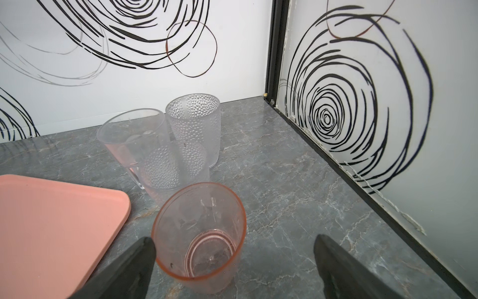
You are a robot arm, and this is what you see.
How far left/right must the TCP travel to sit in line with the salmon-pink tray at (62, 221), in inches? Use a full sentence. Measured left/right from the fingertips, the salmon-pink tray at (62, 221) sits 8.9 inches to the left.
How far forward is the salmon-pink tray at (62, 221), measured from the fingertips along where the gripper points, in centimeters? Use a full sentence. The approach depth from the fingertips to the salmon-pink tray at (62, 221) is about 9.8 centimeters.
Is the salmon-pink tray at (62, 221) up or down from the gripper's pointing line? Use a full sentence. For pointing at the salmon-pink tray at (62, 221), the required vertical shift in the gripper's own frame is down.
